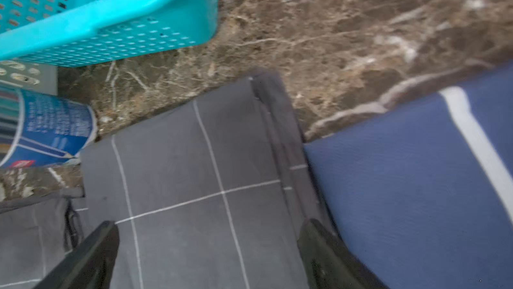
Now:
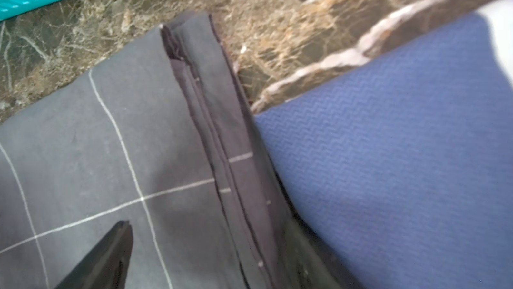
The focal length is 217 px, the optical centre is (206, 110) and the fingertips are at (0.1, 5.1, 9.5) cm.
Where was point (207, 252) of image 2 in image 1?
[272, 231]
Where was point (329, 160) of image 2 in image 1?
[354, 175]
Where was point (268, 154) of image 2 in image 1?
[313, 169]
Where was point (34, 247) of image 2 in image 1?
[129, 225]
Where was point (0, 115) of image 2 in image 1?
[103, 126]
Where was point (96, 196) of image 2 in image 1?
[188, 188]
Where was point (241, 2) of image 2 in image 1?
[297, 65]
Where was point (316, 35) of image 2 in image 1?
[351, 91]
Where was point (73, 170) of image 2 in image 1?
[170, 169]
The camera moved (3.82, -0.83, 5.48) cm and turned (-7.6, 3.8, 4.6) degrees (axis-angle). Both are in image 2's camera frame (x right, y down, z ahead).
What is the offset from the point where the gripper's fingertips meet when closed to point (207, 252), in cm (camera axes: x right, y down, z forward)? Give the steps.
Same point in image 1: (272, 231)
Lens distortion: small
Corrected for the turn = (272, 231) rotated by (7.6, -3.8, -4.6) degrees = (261, 189)
Shift in y = 189 − 252 = -63 px
Pixels from centre = 189 − 110 = 79 px
Depth = (focal length × move down − pixels from centre × move ahead) / shift = (217 × (-0.83) − 79 × 5.48) / (-63) = (-180.11 − 432.92) / (-63) = -613.03 / (-63) = 9.7 cm
Right of the camera ≈ 0.1 cm
Down from the camera ≈ 5.9 cm
Offset = (right, down, depth) − fingertips = (0.1, 5.9, 9.7) − (0.1, 5.1, 9.5) = (0.0, 0.8, 0.2) cm
If I closed now, would that point be between the fingertips? yes
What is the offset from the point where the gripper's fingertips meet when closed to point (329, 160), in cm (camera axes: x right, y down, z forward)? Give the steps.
Same point in image 1: (354, 175)
Lens distortion: small, but non-square pixels can throw off triangulation
Estimated depth ≈ 8.1 cm
Right of the camera = (x − centre x) × depth / focal length = (329 − 206) × 8.1 / 217 = 4.6 cm
Down from the camera = (y − centre y) × depth / focal length = (160 − 110) × 8.1 / 217 = 1.9 cm
Offset = (right, down, depth) − fingertips = (4.6, 1.9, 8.1) − (0.1, 5.1, 9.5) = (4.5, -3.2, -1.4) cm
If I closed now, would that point be between the fingertips? no
